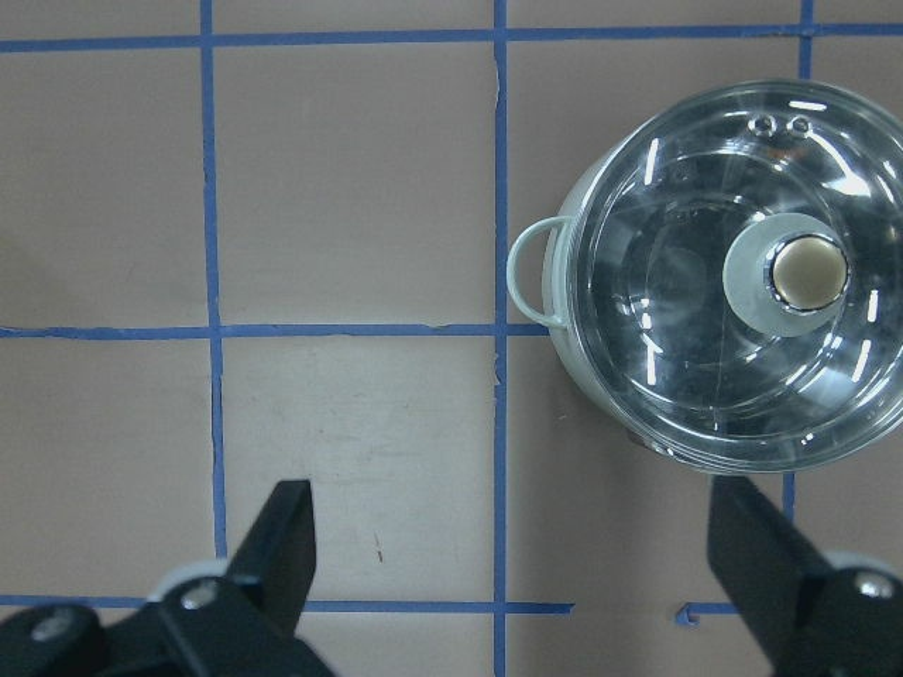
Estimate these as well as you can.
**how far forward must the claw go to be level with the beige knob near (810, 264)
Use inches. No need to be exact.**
8 in.

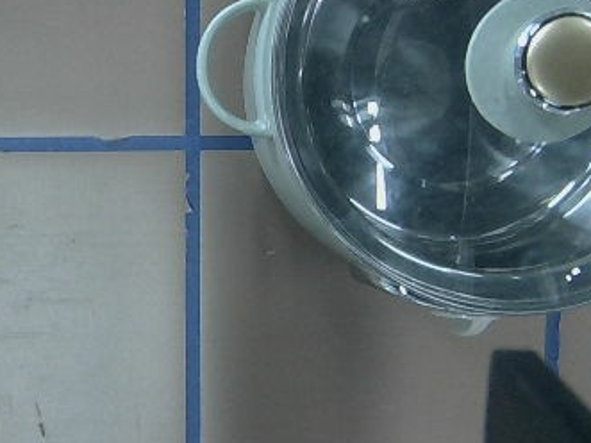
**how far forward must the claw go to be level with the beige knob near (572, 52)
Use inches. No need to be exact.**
8 in.

